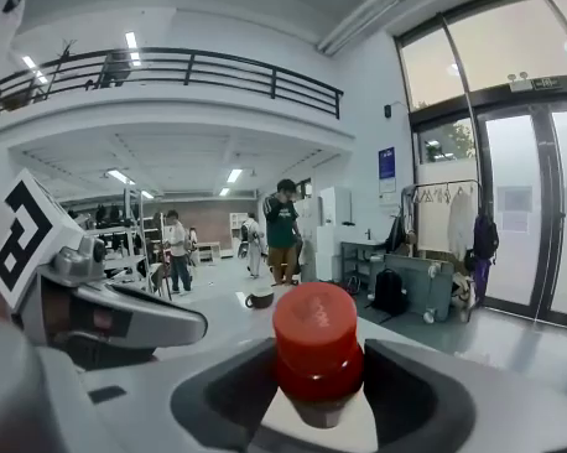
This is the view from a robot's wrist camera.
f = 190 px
[INFO] the surface at 191,134 vs the surface at 235,102 nearer camera: The surface at 235,102.
[INFO] the surface at 318,214 depth from viewpoint: 11.5 feet.
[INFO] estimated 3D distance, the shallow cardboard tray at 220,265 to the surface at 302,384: Not visible.
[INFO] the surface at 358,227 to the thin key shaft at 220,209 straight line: Not in frame.
[INFO] closer to camera (the surface at 482,197 vs the red-capped small bottle): The red-capped small bottle.
